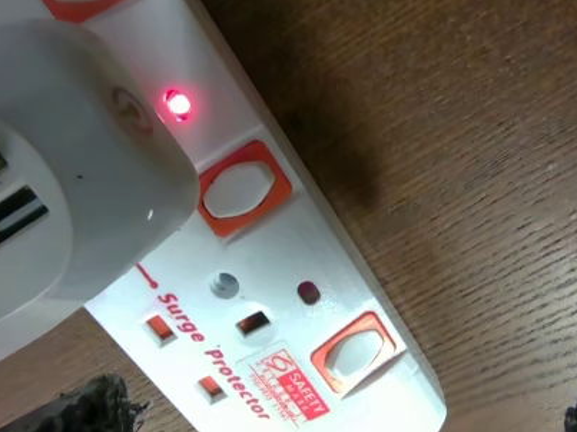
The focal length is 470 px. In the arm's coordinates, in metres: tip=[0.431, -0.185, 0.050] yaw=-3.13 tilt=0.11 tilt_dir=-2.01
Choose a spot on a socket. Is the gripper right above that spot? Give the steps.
Socket: at (330, 305)
Where the gripper would land: (349, 323)
Gap right in the picture ≈ -0.006 m
Gap up in the picture ≈ 0.006 m
Picture right, in the arm's axes = (cos(yaw), sin(yaw)) = (cos(-3.13), sin(-3.13)) = (-1.000, -0.012)
Picture up, in the arm's axes = (-sin(yaw), cos(yaw)) = (0.012, -1.000)
Move = gap right × picture right + gap up × picture up = -0.006 × (-1.000, -0.012) + 0.006 × (0.012, -1.000) = (0.006, -0.006) m
Target = tip + move = (0.431, -0.185) + (0.006, -0.006) = (0.437, -0.191) m
Length of the move = √(0.006² + (-0.006)²) = 0.008 m
Lined up (within 0.02 m)? 0.008 < 0.02, so yes
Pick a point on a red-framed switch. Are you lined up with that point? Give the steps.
Red-framed switch: at (238, 190)
Where the gripper would land: (349, 323)
Gap right in the picture ≈ -0.027 m
Gap up in the picture ≈ 0.037 m
Picture right, in the arm's axes = (cos(yaw), sin(yaw)) = (cos(-3.13), sin(-3.13)) = (-1.000, -0.012)
Picture up, in the arm's axes = (-sin(yaw), cos(yaw)) = (0.012, -1.000)
Move = gap right × picture right + gap up × picture up = -0.027 × (-1.000, -0.012) + 0.037 × (0.012, -1.000) = (0.027, -0.037) m
Target = tip + move = (0.431, -0.185) + (0.027, -0.037) = (0.458, -0.222) m
Length of the move = √(0.027² + (-0.037)²) = 0.046 m
Lined up (within 0.02 m)? 0.046 ≥ 0.02, so no
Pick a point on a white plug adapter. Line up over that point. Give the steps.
White plug adapter: at (0, 221)
Where the gripper would land: (349, 323)
Gap right in the picture ≈ -0.059 m
Gap up in the picture ≈ 0.041 m
Picture right, in the arm's axes = (cos(yaw), sin(yaw)) = (cos(-3.13), sin(-3.13)) = (-1.000, -0.012)
Picture up, in the arm's axes = (-sin(yaw), cos(yaw)) = (0.012, -1.000)
Move = gap right × picture right + gap up × picture up = -0.059 × (-1.000, -0.012) + 0.041 × (0.012, -1.000) = (0.059, -0.040) m
Target = tip + move = (0.431, -0.185) + (0.059, -0.040) = (0.490, -0.225) m
Length of the move = √(0.059² + (-0.040)²) = 0.071 m
Already lined up (within 0.02 m)? 0.071 ≥ 0.02, so no
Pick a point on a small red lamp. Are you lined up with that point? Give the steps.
Small red lamp: at (176, 105)
Where the gripper would land: (349, 323)
Gap right in the picture ≈ -0.039 m
Gap up in the picture ≈ 0.056 m
Picture right, in the arm's axes = (cos(yaw), sin(yaw)) = (cos(-3.13), sin(-3.13)) = (-1.000, -0.012)
Picture up, in the arm's axes = (-sin(yaw), cos(yaw)) = (0.012, -1.000)
Move = gap right × picture right + gap up × picture up = -0.039 × (-1.000, -0.012) + 0.056 × (0.012, -1.000) = (0.040, -0.056) m
Target = tip + move = (0.431, -0.185) + (0.040, -0.056) = (0.471, -0.241) m
Length of the move = √(0.040² + (-0.056)²) = 0.069 m
Lined up (within 0.02 m)? 0.069 ≥ 0.02, so no
